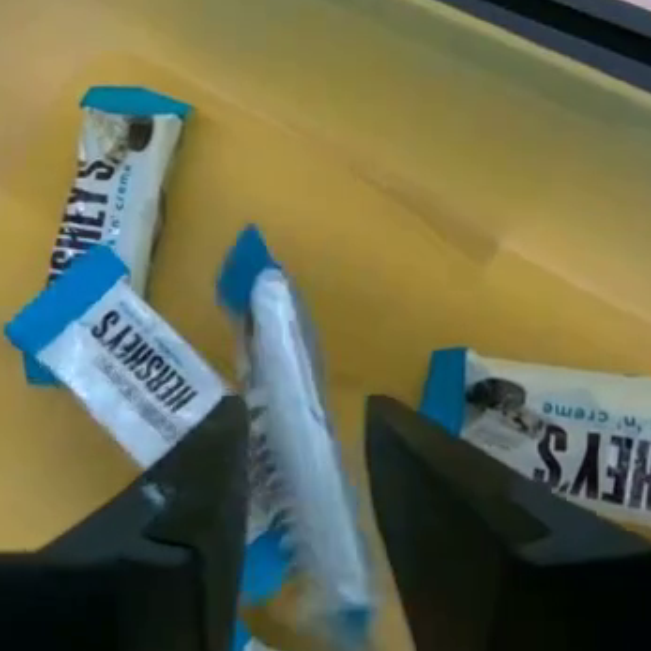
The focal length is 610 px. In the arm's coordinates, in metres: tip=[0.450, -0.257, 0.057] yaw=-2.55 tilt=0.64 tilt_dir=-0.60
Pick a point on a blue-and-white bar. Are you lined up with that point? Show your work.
Blue-and-white bar: pixel (295, 441)
Where the gripper would land if lowered vertically: (341, 434)
Offset right in the image ~ -0.009 m
Offset up in the image ~ -0.001 m
Image right, in the arm's axes = (cos(yaw), sin(yaw)) = (cos(-2.55), sin(-2.55)) = (-0.830, -0.558)
Image up, in the arm's axes = (-sin(yaw), cos(yaw)) = (0.558, -0.830)
Move = offset right * image right + offset up * image up = -0.009 * (-0.830, -0.558) + (-0.001) * (0.558, -0.830) = (0.007, 0.006) m
Target = tip + move = (0.450, -0.257) + (0.007, 0.006) = (0.457, -0.251) m
Distance to move = sqrt(0.007**2 + 0.006**2) = 0.009 m
Lined up (within 0.02 m)? 0.009 < 0.02, so yes
